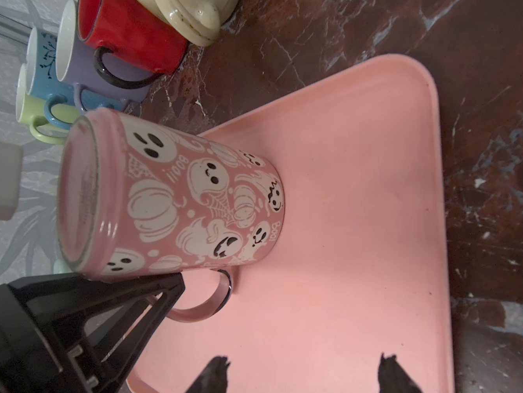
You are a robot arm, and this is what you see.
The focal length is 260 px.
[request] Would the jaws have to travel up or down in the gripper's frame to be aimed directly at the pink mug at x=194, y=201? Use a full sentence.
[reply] In the tool frame, the vertical direction toward the pink mug at x=194, y=201 is up.
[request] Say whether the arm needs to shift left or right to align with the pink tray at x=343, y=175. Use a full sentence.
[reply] Relative to the end effector, the pink tray at x=343, y=175 falls on the right.
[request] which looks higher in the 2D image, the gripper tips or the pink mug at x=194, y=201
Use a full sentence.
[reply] In the 2D image, the pink mug at x=194, y=201 appears higher than the gripper tips.
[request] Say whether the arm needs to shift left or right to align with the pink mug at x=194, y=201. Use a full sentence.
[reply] Relative to the end effector, the pink mug at x=194, y=201 falls on the left.
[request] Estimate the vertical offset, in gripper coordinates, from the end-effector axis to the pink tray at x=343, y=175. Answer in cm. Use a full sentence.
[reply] The gripper's vertical error to the pink tray at x=343, y=175, expressed in its own frame, is 3.3 cm up.
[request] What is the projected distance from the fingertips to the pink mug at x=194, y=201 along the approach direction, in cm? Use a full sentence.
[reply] Along the gripper's pointing direction, the pink mug at x=194, y=201 lies ahead of the fingertips by 7.1 cm.
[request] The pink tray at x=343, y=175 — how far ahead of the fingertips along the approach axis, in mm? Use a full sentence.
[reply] The forward offset of the pink tray at x=343, y=175 from the gripper's fingertips along the tool axis is 107 mm.
